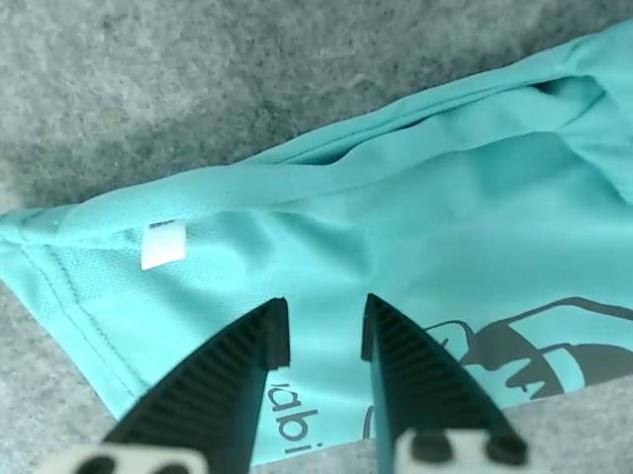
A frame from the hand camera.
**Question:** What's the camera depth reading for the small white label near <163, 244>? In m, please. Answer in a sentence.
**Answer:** Its depth is about 0.122 metres.

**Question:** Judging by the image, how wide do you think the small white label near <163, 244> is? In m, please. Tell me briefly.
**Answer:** Just about 0.012 metres.

